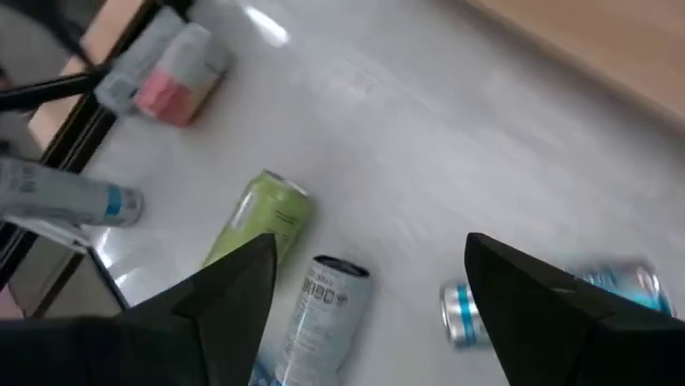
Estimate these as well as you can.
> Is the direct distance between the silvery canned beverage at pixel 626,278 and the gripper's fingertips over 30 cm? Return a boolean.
false
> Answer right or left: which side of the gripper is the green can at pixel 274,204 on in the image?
left
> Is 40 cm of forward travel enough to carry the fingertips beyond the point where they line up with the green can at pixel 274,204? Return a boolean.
true
